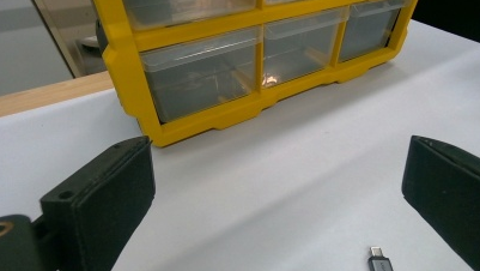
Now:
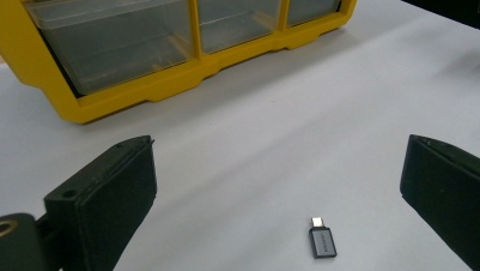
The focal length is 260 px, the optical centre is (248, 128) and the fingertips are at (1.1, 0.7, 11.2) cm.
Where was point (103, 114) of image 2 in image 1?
[178, 139]
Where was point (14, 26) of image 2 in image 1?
[130, 71]
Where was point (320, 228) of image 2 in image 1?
[379, 257]
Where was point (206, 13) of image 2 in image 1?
[267, 53]
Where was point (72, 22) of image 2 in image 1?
[168, 66]
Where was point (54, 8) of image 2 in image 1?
[158, 56]
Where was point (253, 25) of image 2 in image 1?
[305, 61]
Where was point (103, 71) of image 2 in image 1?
[182, 103]
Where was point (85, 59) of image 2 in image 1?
[171, 93]
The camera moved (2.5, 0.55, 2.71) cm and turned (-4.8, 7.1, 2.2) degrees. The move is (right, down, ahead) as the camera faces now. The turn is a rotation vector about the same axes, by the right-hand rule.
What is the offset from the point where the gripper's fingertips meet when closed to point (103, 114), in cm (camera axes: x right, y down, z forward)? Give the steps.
Same point in image 1: (178, 139)
Lens distortion: small
Without the rotation = (178, 139) rotated by (4.8, -7.1, -2.2) degrees = (142, 121)
Parallax in x = 142 − 103 = 39 px
Pixels from centre = 142 − 248 = -106 px
Depth = (focal length × move right − pixels from centre × move ahead) ÷ parallax = (260 × 2.5 − (-106) × 2.71) ÷ 39 = (650 − (-287.26)) ÷ 39 = 937.26 ÷ 39 = 24.0 cm
Right of the camera = (x − centre x) × depth ÷ focal length = (103 − 248) × 24.0 ÷ 260 = -13.4 cm
Down from the camera = (y − centre y) × depth ÷ focal length = (114 − 128) × 24.0 ÷ 260 = -1.3 cm
Offset = (right, down, depth) − fingertips = (-13.4, -1.3, 24.0) − (1.1, 0.7, 11.2) = (-14.5, -2.0, 12.8) cm
Is that point where the fingertips would close? no
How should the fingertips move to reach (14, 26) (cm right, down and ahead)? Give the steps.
Same point in image 1: (130, 71)
Lens distortion: small
Without the rotation = (130, 71) rotated by (4.8, -7.1, -2.2) degrees = (82, 49)
Parallax in x = 82 − 14 = 68 px
Pixels from centre = 82 − 248 = -166 px
Depth = (focal length × move right − pixels from centre × move ahead) ÷ parallax = (260 × 2.5 − (-166) × 2.71) ÷ 68 = (650 − (-449.86)) ÷ 68 = 1099.86 ÷ 68 = 16.2 cm
Right of the camera = (x − centre x) × depth ÷ focal length = (14 − 248) × 16.2 ÷ 260 = -14.6 cm
Down from the camera = (y − centre y) × depth ÷ focal length = (26 − 128) × 16.2 ÷ 260 = -6.4 cm
Offset = (right, down, depth) − fingertips = (-14.6, -6.4, 16.2) − (1.1, 0.7, 11.2) = (-15.7, -7.1, 5.0) cm
Is that point where the fingertips would close? no
